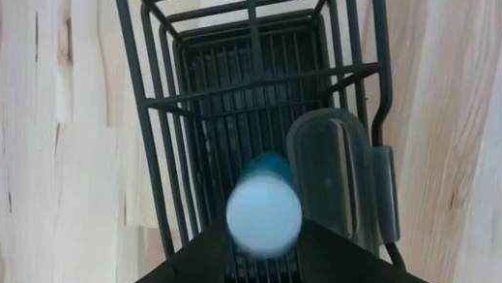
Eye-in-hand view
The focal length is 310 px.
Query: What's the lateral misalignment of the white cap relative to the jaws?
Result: Left: 0.1 inches
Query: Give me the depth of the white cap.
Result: 3.5 inches
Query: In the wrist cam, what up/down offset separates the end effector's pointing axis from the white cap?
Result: Up: 0.7 inches
